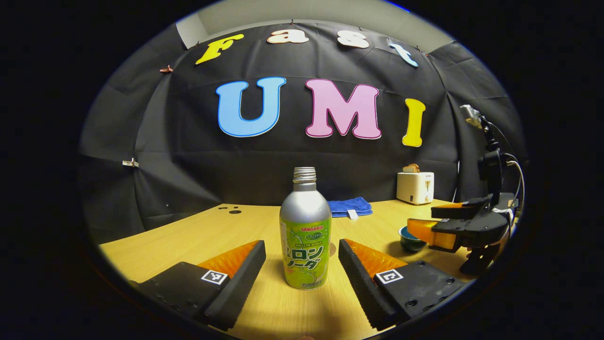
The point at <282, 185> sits 64.2 centimeters from the camera.
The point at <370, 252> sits 10.4 centimeters from the camera.
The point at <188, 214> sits 56.4 centimeters from the camera.
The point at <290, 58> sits 51.5 centimeters from the camera.
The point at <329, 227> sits 16.2 centimeters from the camera.
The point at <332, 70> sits 54.4 centimeters from the camera.
